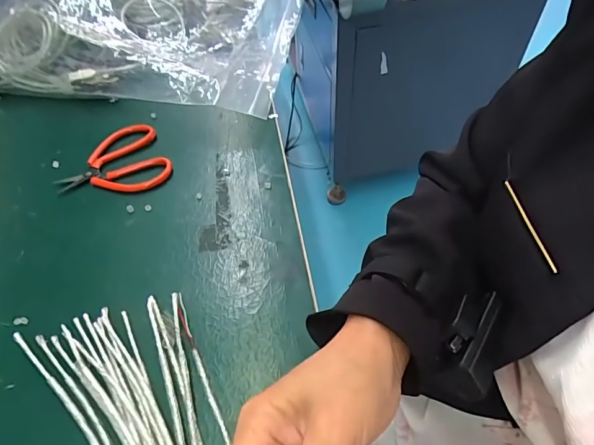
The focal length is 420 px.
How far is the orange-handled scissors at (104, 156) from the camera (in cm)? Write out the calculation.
Opposite edges: (53, 183), (155, 131)
True size across the line of sight: about 11.8 cm
Size in the image = sqrt((155 - 53)^2 + (183 - 131)^2) = 114 px
Depth = focal length * true size / size in the image = 420 * 11.8 / 114 = 43.5 cm
